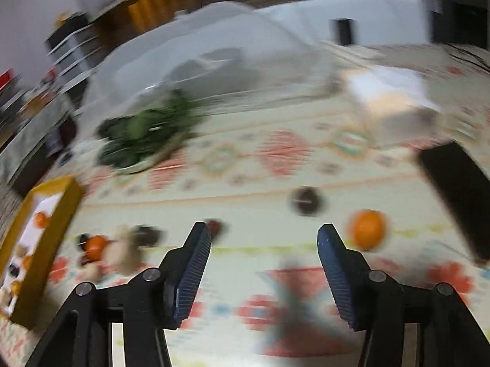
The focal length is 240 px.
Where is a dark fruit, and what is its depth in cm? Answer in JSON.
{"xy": [307, 202], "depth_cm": 23.1}
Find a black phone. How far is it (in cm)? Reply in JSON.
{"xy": [468, 200], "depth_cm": 17.9}
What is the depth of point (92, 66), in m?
1.22
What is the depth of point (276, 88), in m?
0.41
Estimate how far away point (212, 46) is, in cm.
48.5
